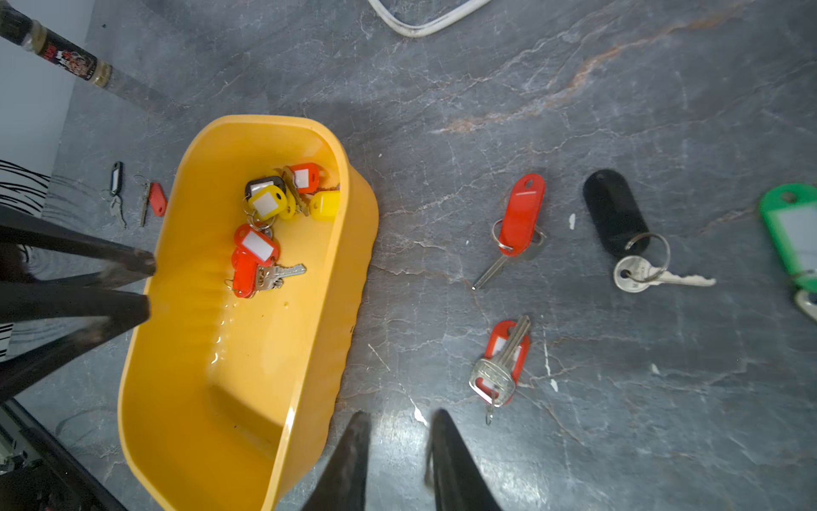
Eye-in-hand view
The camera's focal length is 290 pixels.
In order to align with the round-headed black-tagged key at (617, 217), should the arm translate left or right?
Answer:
Relative to the gripper, the round-headed black-tagged key at (617, 217) is on the right.
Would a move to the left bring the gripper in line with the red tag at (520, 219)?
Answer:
No
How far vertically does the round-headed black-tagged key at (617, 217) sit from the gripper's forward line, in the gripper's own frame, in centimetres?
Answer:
To bring the jaws onto the round-headed black-tagged key at (617, 217) vertically in the wrist view, the gripper should travel 3.4 cm up.
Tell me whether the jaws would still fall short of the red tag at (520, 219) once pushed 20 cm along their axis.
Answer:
No
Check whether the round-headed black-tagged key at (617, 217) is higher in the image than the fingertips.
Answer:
Yes.
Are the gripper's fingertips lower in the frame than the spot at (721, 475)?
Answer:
No.
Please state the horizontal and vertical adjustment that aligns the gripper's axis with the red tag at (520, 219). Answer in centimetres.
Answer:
The in-plane displacement from the gripper axis to the red tag at (520, 219) amounts to 7.0 cm right and 2.9 cm up.
